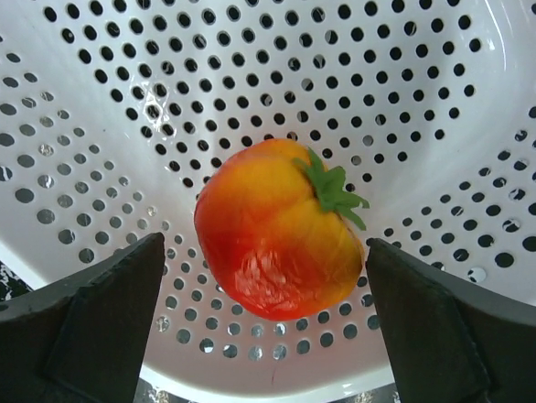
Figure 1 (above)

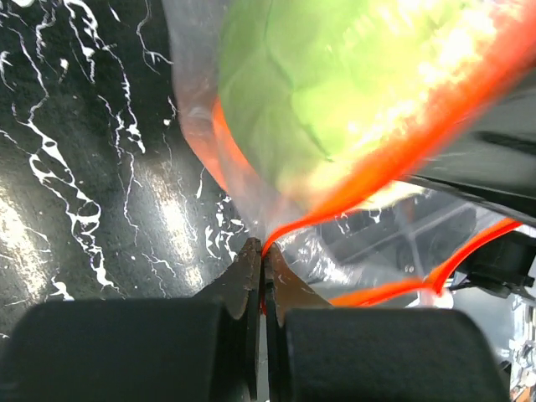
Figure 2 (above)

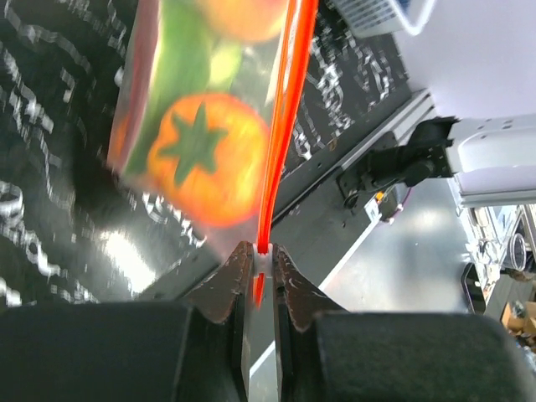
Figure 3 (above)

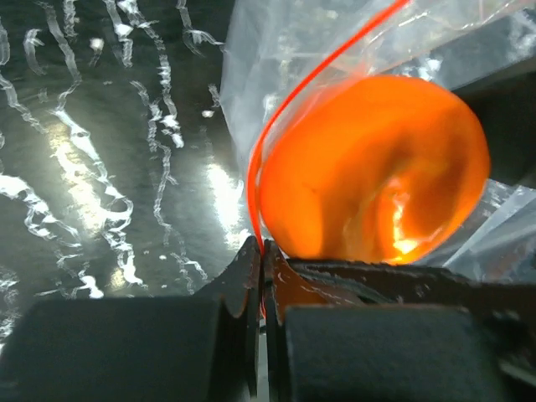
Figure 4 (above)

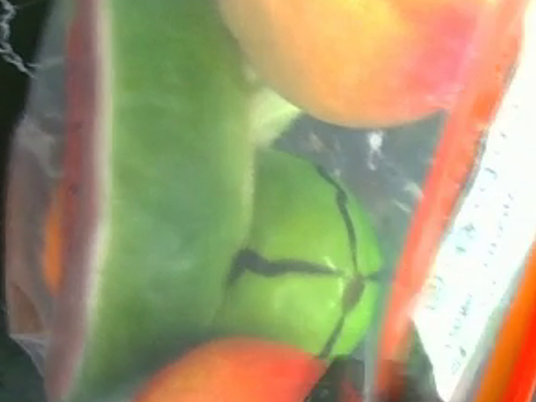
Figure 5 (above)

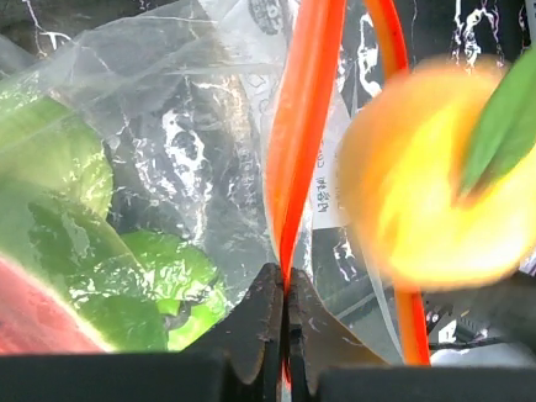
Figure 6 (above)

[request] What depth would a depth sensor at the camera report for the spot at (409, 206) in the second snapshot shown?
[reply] Approximately 19.6 inches.
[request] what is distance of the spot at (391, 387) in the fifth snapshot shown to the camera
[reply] It's 5.0 inches away.
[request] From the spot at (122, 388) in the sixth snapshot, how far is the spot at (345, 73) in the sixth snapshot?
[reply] It's about 14.4 inches.
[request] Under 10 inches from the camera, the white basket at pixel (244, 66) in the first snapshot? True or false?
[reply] True.
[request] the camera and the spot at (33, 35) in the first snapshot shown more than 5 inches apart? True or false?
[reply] True.
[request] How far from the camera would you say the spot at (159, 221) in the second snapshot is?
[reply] The camera is 12.5 inches from the spot at (159, 221) in the second snapshot.
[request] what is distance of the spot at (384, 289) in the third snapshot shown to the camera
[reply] That's 23.0 inches.
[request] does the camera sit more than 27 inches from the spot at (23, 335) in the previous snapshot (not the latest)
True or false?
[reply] False.
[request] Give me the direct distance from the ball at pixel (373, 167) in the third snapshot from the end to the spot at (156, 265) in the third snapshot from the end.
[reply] Straight line: 9.5 inches.
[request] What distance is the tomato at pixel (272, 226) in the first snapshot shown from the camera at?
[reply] 5.3 inches from the camera.
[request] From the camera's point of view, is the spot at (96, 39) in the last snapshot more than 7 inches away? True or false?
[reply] True.
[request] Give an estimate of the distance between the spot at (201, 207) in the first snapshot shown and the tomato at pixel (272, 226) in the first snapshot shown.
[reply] approx 1.3 inches
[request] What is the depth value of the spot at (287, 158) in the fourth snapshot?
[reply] Estimated at 4.3 inches.
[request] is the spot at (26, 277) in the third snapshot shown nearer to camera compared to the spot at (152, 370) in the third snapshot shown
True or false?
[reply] False.
